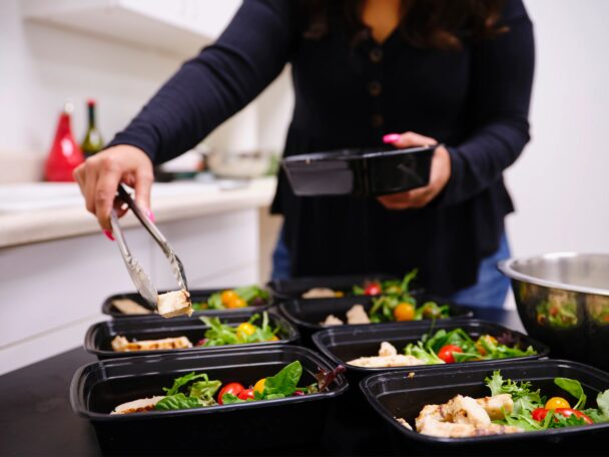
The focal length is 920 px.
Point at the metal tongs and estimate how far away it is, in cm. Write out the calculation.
Position in the image: (131, 261)
Edge pixels: (118, 186), (156, 308)
Size in the image = √((156 - 118)² + (308 - 186)²) = 128 px
Actual size ≈ 13.9 cm
Depth = focal length × actual size / size in the image = 920 × 13.9 / 128 = 99.9 cm
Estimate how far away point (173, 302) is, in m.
0.977
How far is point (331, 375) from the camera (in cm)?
94.4
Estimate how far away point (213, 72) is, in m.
1.402
